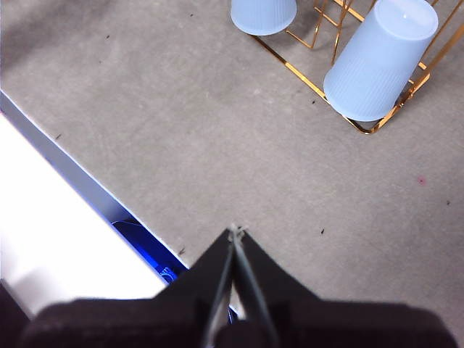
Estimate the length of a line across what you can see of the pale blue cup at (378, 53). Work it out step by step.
Real size ≈ 6.6 cm
Edges: (352, 36), (409, 75)
Apparent size = √((409 - 352)² + (75 - 36)²) = 69 px
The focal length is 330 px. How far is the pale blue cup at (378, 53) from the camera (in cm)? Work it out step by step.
Distance from the camera = focal length · real size / apparent size = 330 · 6.6 / 69 = 31.6 cm
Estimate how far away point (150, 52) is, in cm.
44.8
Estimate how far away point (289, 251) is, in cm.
36.8
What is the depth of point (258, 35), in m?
0.45
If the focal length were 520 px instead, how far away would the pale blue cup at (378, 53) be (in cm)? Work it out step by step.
Distance from the camera = focal length · real size / apparent size = 520 · 6.6 / 69 = 49.7 cm
